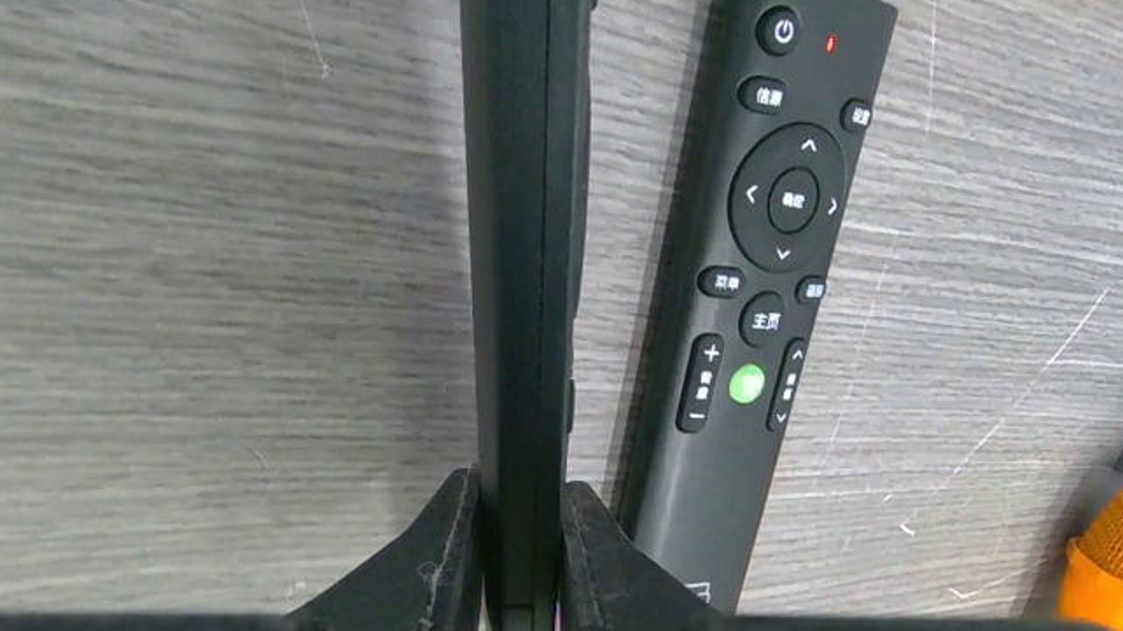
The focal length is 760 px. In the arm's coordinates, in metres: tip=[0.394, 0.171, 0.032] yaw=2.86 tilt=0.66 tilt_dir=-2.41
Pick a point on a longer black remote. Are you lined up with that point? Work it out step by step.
Longer black remote: at (807, 35)
Where the gripper would land, going straight down: (490, 460)
Gap right in the picture ~ 0.062 m
Gap up in the picture ~ 0.086 m
Picture right, in the arm's axes = (cos(yaw), sin(yaw)) = (cos(2.86), sin(2.86)) = (-0.961, 0.278)
Picture up, in the arm's axes = (-sin(yaw), cos(yaw)) = (-0.278, -0.961)
Move = gap right * picture right + gap up * picture up = 0.062 * (-0.961, 0.278) + 0.086 * (-0.278, -0.961) = (-0.083, -0.065) m
New position = tip + move = (0.394, 0.171) + (-0.083, -0.065) = (0.311, 0.106) m
Distance to move = sqrt((-0.083)**2 + (-0.065)**2) = 0.105 m
Lined up (within 0.02 m)? 0.105 >= 0.02, so no
